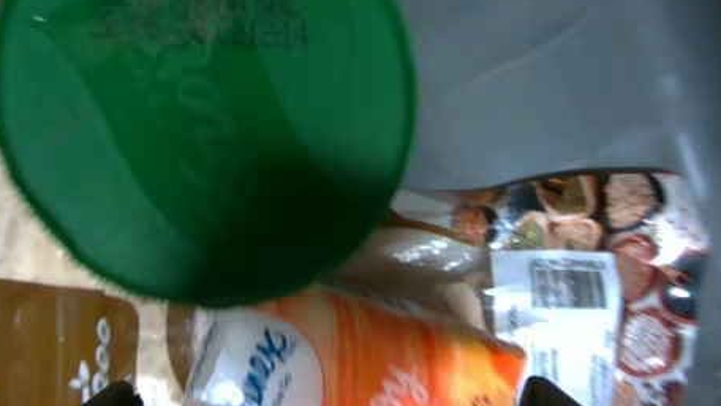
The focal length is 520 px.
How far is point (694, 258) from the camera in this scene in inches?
6.67

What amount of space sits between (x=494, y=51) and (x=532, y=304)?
0.255 ft

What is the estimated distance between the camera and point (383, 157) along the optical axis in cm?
8.0

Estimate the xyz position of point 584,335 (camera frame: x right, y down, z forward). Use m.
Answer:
(0.066, 0.040, 0.158)

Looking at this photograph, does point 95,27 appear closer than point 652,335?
Yes

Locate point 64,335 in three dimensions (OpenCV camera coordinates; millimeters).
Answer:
(-85, 38, 137)

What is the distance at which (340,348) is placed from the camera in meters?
0.12

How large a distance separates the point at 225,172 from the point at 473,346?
7.9 cm

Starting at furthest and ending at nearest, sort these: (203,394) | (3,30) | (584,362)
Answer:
1. (584,362)
2. (203,394)
3. (3,30)

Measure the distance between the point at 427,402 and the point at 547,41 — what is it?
11.3 cm

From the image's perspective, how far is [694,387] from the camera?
190mm

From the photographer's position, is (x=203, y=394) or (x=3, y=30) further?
(x=203, y=394)

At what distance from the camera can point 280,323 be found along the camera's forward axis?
0.11 m

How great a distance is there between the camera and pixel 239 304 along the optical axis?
3.35 inches

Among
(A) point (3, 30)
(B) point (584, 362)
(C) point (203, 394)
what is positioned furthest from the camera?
(B) point (584, 362)

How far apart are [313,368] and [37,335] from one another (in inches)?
3.41

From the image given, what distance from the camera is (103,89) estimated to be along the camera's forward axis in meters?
0.07

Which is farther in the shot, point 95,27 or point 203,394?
point 203,394

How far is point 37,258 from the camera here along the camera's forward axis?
138 mm

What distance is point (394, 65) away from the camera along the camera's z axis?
3.03 inches

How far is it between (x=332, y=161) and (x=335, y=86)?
11 millimetres

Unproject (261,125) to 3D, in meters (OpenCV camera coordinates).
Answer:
(-0.015, -0.012, 0.078)

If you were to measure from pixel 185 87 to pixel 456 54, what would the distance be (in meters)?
0.11
